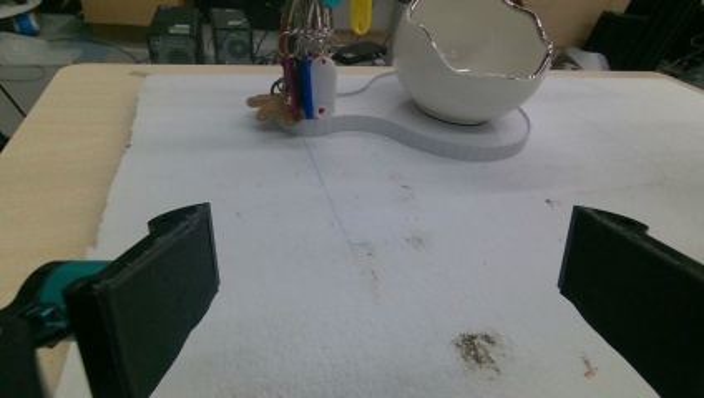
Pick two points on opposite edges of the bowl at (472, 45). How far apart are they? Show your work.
Real size ≈ 12.8 cm
Opposite edges: (394, 62), (550, 62)
Size in pixels = 550 - 394 = 156 px
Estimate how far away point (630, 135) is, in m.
0.404
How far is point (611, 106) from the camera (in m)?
0.464
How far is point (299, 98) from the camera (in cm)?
28.9
